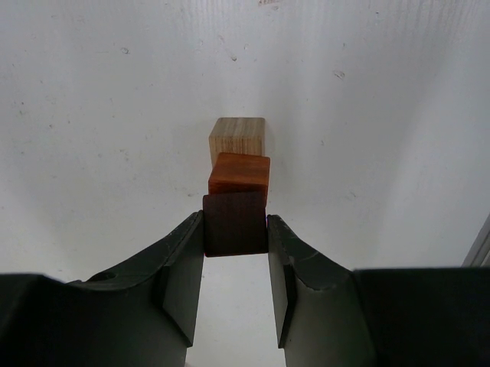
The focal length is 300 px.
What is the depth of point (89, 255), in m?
0.28
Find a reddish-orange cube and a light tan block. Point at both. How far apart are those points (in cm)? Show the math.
Reddish-orange cube: at (237, 172), depth ≈ 15.3 cm
Light tan block: at (240, 135), depth ≈ 16.6 cm
Offset across the image ≈ 2.1 cm
Depth offset = 16.6 − 15.3 = 1.3 cm
Distance = √(offset across the image² + depth offset²) = √(2.1² + 1.3²) = 2.5 cm
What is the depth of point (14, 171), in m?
0.23
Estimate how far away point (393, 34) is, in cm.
15.4
